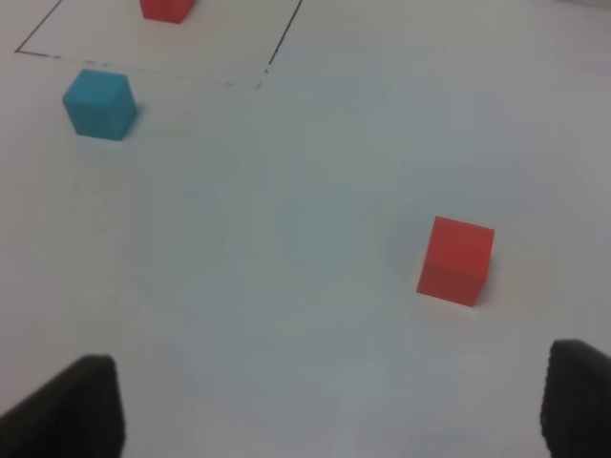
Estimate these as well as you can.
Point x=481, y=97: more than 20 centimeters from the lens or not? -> Yes
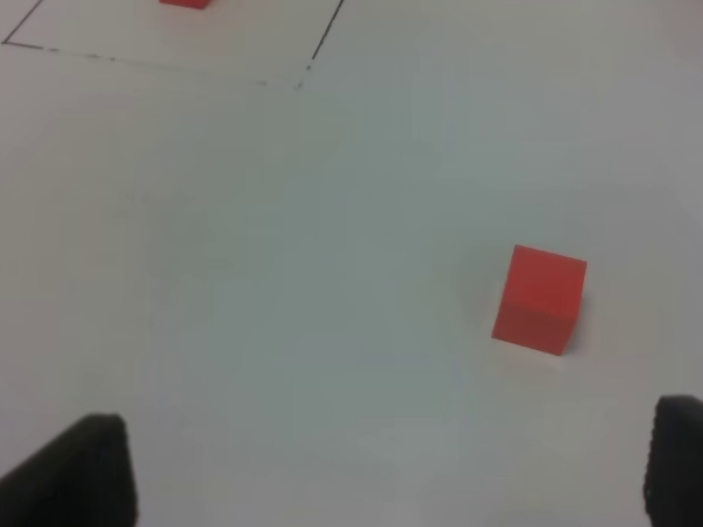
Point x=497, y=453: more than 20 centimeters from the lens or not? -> Yes
